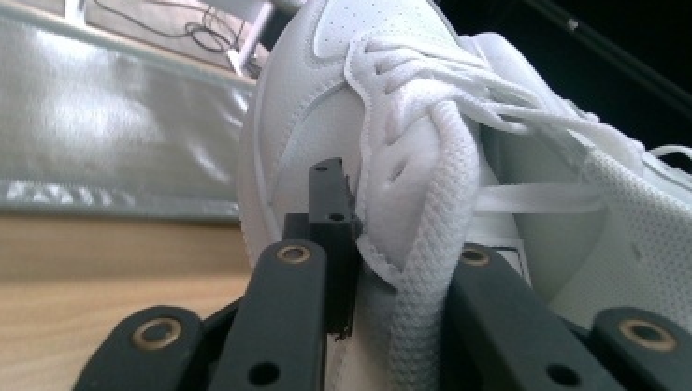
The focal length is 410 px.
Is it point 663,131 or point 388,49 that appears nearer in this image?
point 388,49

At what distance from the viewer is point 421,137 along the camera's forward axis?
0.317 feet

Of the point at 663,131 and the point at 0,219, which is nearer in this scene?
the point at 0,219

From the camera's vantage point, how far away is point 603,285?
101 mm

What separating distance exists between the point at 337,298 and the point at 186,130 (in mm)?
379

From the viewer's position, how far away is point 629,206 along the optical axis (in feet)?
0.30

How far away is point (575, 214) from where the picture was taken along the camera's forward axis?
105 mm

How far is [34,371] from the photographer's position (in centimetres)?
20.4

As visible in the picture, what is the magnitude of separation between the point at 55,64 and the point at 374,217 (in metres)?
0.41

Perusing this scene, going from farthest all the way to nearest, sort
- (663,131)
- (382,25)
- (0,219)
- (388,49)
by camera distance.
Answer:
(663,131), (0,219), (382,25), (388,49)

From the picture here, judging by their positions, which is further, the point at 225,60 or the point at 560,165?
the point at 225,60

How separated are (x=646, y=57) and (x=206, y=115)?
1.15 metres

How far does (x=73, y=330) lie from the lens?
228mm

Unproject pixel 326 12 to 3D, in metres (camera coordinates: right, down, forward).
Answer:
(-0.008, -0.076, 0.169)

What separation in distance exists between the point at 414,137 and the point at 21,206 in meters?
0.28

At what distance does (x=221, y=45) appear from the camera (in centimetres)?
213.9

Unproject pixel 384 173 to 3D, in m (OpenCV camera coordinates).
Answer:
(0.009, -0.005, 0.097)

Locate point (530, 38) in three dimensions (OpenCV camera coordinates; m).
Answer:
(0.575, -0.492, 1.288)

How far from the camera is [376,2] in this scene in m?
0.18

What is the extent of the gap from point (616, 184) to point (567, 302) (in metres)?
0.04

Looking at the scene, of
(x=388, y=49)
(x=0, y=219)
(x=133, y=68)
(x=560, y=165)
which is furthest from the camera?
(x=133, y=68)

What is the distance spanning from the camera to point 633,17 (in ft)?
3.60

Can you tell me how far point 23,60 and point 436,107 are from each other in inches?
16.13
